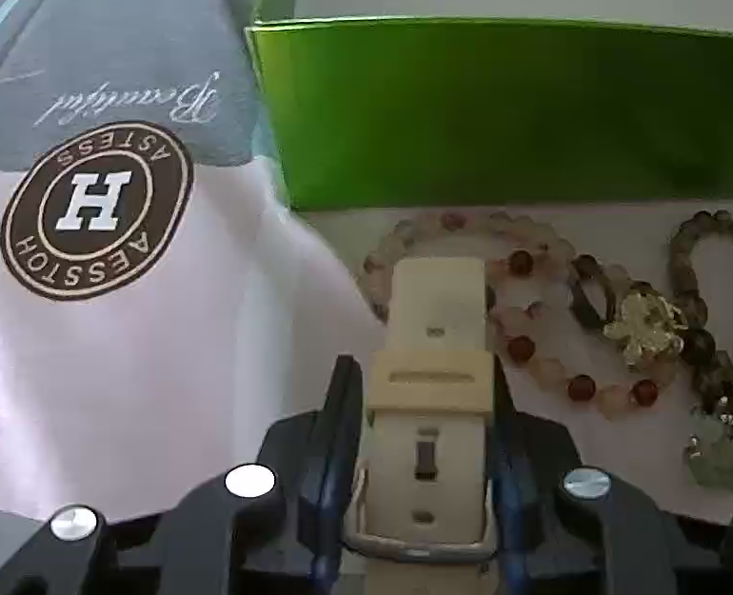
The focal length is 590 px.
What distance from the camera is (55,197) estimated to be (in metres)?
0.204

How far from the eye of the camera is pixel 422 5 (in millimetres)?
247

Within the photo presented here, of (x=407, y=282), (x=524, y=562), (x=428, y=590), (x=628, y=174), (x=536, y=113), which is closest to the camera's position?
(x=524, y=562)

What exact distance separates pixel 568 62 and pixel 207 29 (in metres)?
0.185

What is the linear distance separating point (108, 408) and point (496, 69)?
0.478 feet

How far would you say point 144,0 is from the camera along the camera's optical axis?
0.271 m

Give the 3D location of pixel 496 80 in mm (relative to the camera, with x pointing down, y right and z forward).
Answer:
(-56, 33, 142)

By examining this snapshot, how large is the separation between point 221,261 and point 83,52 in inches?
6.22

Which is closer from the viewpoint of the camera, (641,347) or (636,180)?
(641,347)

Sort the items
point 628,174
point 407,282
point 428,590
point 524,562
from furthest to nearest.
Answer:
1. point 628,174
2. point 407,282
3. point 428,590
4. point 524,562

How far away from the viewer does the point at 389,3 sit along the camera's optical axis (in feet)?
0.817

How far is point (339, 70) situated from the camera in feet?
0.460

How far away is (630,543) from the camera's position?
0.063 m

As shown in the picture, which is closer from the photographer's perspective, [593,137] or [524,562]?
[524,562]

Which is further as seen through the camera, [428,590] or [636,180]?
[636,180]

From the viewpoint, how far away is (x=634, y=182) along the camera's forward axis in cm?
17.9

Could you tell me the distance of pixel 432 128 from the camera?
159 mm

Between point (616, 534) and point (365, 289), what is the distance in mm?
122

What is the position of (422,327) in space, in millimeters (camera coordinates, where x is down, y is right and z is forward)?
(6, 11, 112)

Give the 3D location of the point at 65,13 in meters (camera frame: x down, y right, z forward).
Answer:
(-0.154, -0.176, 0.273)

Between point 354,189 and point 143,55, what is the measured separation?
142 millimetres

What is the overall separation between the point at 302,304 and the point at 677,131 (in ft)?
0.417

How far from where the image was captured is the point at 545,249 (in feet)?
0.596
